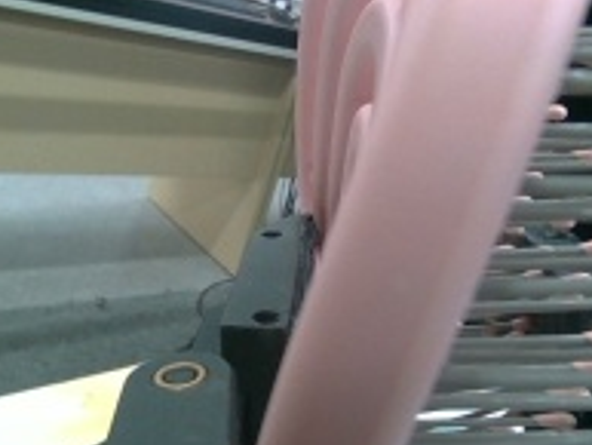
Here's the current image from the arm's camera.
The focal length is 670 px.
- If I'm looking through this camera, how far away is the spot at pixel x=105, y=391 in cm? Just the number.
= 45
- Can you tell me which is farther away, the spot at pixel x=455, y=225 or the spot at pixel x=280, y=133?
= spot at pixel x=280, y=133
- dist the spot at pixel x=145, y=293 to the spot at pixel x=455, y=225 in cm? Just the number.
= 183
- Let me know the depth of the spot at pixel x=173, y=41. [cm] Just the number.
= 158
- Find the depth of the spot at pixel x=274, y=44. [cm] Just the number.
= 130
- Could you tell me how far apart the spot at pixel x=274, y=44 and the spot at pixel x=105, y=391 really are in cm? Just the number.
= 96
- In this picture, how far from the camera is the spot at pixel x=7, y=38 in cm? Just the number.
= 136
